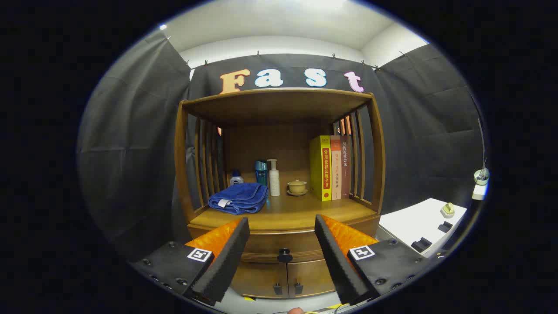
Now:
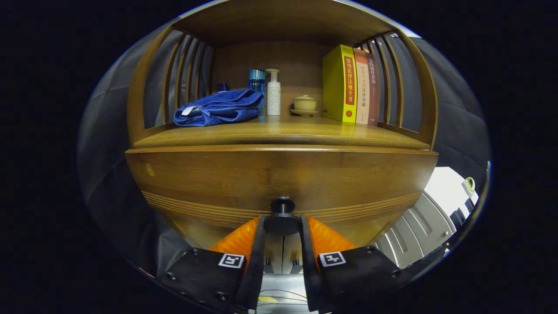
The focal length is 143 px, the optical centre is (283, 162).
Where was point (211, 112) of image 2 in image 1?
[239, 208]
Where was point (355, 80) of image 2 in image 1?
[330, 168]
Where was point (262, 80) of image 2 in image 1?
[265, 170]
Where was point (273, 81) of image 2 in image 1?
[273, 169]
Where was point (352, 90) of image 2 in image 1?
[328, 178]
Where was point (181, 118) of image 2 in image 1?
[216, 206]
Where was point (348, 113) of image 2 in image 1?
[326, 195]
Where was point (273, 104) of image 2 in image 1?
[275, 188]
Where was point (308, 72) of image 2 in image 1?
[298, 156]
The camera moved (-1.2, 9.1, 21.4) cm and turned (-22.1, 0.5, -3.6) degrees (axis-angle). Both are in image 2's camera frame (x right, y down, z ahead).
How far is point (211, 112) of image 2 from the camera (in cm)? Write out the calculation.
Same point in image 1: (239, 208)
Lens distortion: too large to triangulate
Estimated depth ≈ 21.8 cm
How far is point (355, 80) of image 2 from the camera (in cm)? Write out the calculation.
Same point in image 1: (330, 168)
Lens distortion: too large to triangulate
Estimated depth ≈ 27.6 cm
